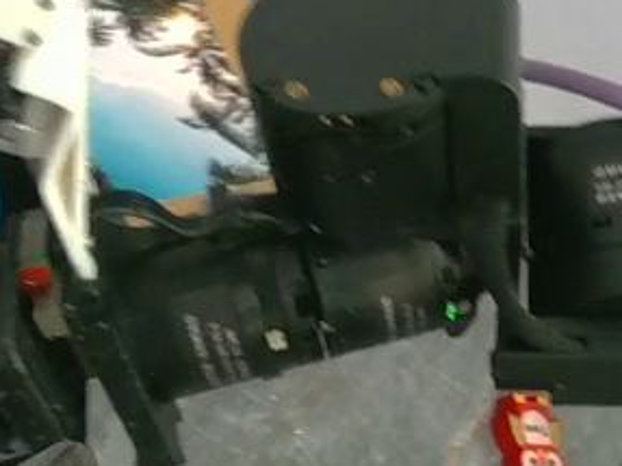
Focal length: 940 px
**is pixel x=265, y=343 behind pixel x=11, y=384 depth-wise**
Yes

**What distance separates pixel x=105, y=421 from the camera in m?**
About 0.470m

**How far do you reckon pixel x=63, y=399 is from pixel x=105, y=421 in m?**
About 0.229m

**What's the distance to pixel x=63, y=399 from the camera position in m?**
About 0.250m

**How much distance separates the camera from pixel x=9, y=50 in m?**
About 0.232m

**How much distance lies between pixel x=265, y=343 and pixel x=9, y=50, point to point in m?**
About 0.104m

